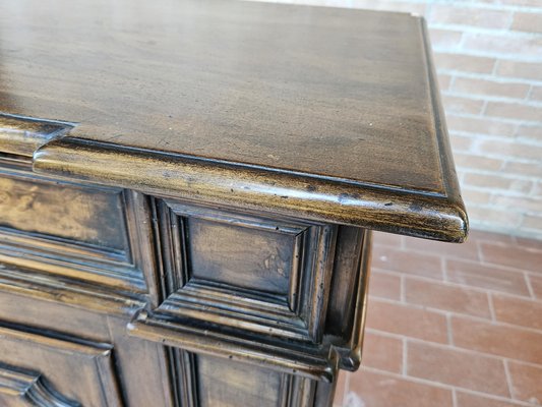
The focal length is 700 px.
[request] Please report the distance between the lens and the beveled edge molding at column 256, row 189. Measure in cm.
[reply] 51.0 centimetres
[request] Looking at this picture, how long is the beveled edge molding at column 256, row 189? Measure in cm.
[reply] 32.1 centimetres
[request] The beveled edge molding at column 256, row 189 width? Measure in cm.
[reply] 2.9 centimetres
